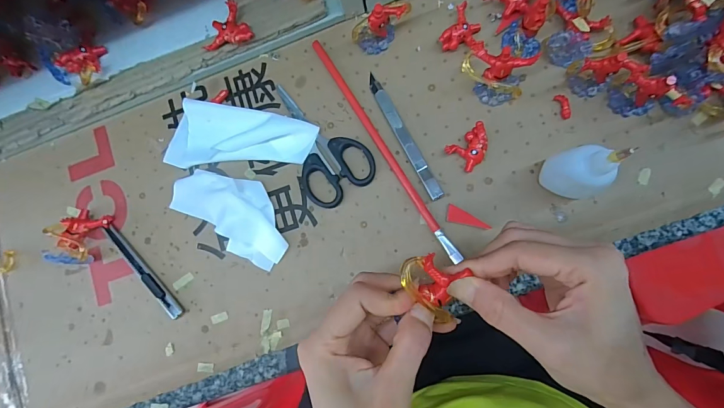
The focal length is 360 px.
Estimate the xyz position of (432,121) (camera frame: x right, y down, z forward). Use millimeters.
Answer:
(66, -76, 337)

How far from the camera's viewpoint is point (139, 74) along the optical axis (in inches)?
14.10

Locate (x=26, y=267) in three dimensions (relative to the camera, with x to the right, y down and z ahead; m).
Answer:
(-0.335, 0.064, 0.369)

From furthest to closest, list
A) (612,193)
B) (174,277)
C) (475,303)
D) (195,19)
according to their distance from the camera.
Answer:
(195,19) > (174,277) > (612,193) > (475,303)

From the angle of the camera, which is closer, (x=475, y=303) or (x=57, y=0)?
(x=475, y=303)

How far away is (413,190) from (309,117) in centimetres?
12.2

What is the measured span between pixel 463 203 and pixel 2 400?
1.561 ft

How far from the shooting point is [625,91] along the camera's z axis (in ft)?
1.017

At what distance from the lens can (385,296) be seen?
0.207 meters

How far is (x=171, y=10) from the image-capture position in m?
0.381

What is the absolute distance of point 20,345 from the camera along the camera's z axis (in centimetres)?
36.0

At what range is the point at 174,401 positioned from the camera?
0.343 metres

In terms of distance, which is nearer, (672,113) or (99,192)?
(672,113)

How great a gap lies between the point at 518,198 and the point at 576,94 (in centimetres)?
10.7

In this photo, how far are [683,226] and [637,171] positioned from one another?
0.202 ft

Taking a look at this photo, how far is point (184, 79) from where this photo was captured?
36.1 cm

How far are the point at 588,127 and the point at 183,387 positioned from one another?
0.438m

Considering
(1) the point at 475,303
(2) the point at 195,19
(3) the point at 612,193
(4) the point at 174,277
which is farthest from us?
(2) the point at 195,19

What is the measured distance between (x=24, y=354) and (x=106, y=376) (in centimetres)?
8.9

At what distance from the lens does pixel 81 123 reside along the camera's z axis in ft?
1.225

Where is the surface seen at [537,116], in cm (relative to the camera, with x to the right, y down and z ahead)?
(15.7, -7.8, 32.3)

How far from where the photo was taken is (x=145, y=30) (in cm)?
37.1

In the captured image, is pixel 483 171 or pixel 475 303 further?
pixel 483 171
